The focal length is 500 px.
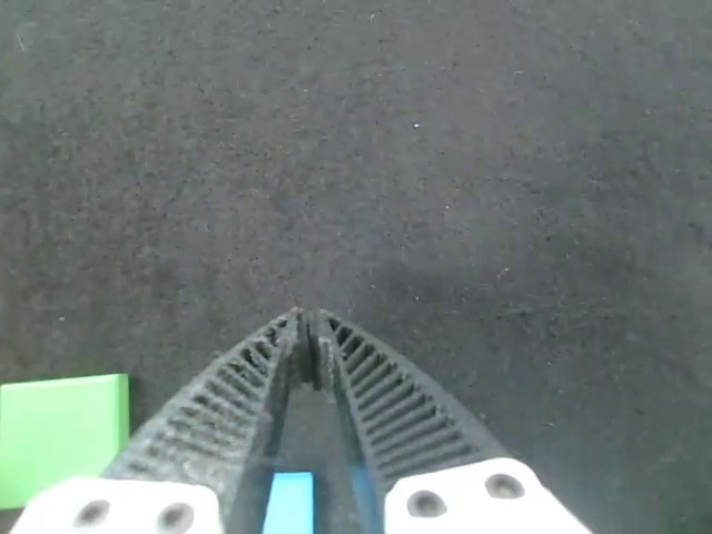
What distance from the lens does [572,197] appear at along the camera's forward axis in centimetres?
17.3

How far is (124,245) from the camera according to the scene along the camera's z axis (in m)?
0.17

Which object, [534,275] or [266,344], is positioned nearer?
[266,344]

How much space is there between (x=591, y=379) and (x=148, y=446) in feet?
0.44

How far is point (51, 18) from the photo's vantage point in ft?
0.62

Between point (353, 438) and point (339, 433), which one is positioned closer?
point (353, 438)

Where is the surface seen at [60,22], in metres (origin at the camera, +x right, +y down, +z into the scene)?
(-0.108, -0.088, 0.189)

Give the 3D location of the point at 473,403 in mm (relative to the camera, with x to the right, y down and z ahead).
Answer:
(39, 45, 158)

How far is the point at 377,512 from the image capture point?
3.06 inches

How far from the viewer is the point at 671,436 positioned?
0.16 metres

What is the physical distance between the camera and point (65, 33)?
18.7cm

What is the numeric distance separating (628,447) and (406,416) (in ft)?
0.34

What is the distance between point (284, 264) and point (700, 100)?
0.16 m

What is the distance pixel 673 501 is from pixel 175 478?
0.15 metres

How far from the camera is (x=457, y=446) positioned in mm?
85

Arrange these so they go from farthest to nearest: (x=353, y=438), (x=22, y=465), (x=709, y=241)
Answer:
(x=709, y=241)
(x=22, y=465)
(x=353, y=438)

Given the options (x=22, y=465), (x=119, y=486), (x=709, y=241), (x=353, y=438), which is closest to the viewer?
(x=119, y=486)

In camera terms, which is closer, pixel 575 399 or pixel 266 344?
pixel 266 344

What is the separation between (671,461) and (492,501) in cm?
11.5

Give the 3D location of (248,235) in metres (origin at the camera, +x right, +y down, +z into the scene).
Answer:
(-0.034, -0.008, 0.170)

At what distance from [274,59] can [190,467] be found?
5.84 inches

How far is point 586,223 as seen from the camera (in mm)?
171

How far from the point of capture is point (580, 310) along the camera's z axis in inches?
6.49
